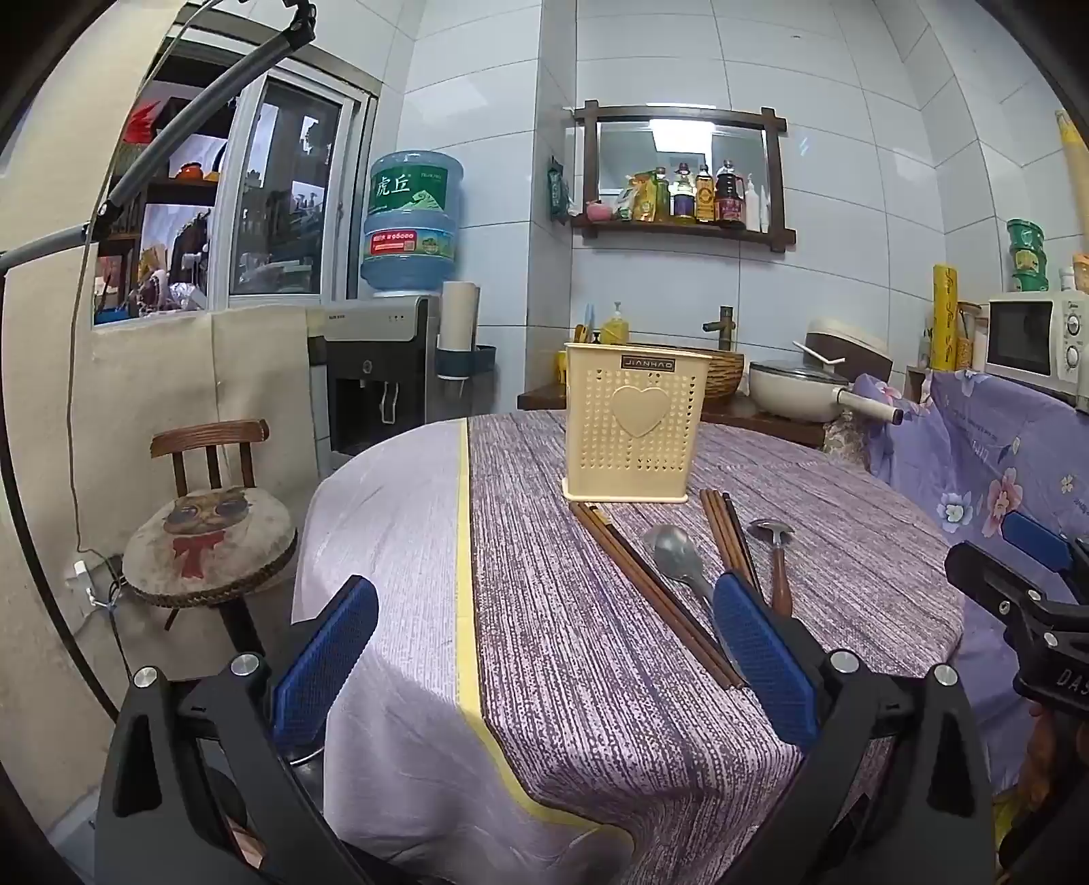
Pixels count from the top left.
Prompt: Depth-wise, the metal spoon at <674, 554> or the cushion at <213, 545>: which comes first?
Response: Closer: the metal spoon

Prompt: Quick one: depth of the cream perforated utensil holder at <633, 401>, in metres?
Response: It's roughly 0.389 m from the lens.

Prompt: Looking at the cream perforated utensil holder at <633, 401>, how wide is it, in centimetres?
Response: I'd estimate 13.2 cm.

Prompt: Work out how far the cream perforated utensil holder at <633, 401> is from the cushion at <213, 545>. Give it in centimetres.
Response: It comes to 58.2 cm.

